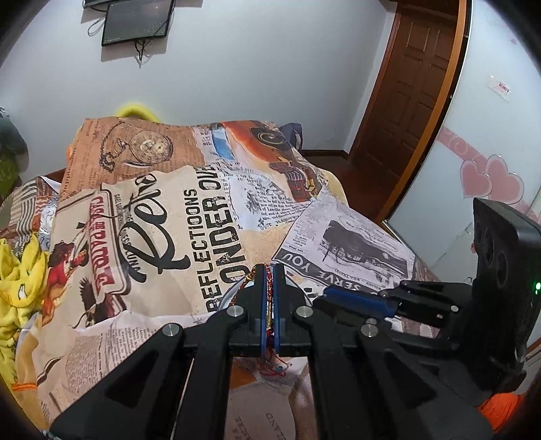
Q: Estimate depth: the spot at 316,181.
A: 52.3 centimeters
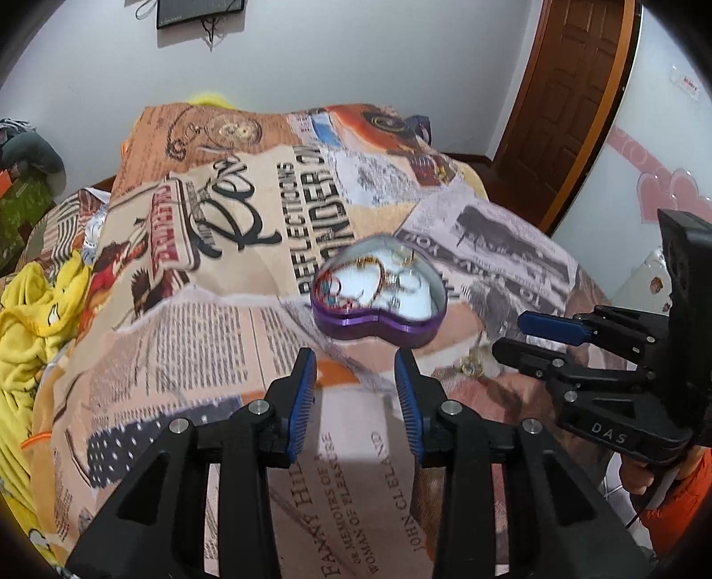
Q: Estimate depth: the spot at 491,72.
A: 129.2 centimeters
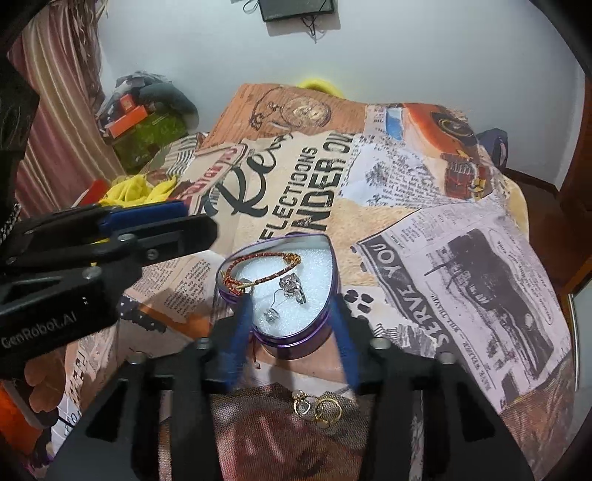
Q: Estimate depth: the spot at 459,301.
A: 14.8 centimeters
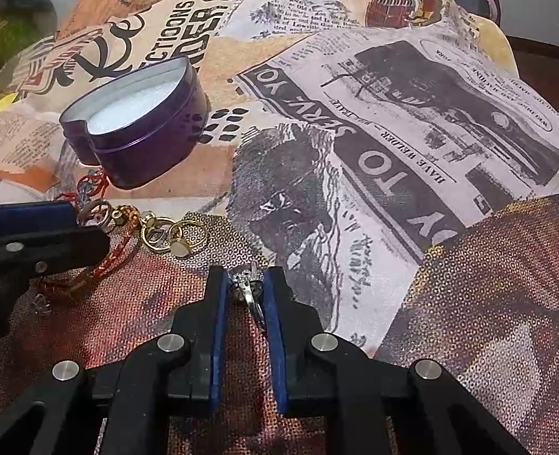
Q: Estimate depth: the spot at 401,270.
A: 12.1 centimeters
